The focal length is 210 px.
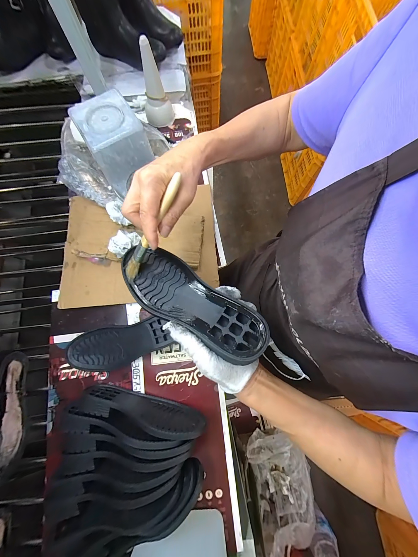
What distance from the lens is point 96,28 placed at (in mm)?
514

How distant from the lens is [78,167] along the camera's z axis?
0.451 meters

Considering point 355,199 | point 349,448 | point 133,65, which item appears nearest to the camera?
point 355,199

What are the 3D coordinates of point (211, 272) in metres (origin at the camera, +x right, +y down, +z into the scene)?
(0.005, -0.011, 0.413)

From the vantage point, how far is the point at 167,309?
0.819 feet

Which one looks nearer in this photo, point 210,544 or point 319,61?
point 210,544

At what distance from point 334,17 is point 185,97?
80.8 cm

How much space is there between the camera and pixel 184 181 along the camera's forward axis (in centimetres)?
24.3

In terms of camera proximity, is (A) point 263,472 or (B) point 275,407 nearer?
(B) point 275,407

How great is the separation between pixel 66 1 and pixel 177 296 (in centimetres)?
59.9

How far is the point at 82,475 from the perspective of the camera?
1.006ft

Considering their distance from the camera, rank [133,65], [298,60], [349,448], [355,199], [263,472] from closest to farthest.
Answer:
[355,199] → [349,448] → [133,65] → [263,472] → [298,60]

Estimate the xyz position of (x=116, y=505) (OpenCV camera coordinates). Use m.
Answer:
(-0.129, 0.317, 0.285)

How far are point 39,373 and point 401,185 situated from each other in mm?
886

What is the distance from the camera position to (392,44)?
0.180m

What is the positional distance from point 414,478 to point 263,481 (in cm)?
96.5

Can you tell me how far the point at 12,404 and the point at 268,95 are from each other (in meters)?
2.228

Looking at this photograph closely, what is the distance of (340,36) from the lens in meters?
0.772

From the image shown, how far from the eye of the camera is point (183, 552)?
270 millimetres

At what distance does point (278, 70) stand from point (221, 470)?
2.030 m

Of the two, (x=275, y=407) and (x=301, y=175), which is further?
(x=301, y=175)

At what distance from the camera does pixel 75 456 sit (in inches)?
12.34

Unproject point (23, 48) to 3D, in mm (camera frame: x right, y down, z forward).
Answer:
(-505, -627, 560)
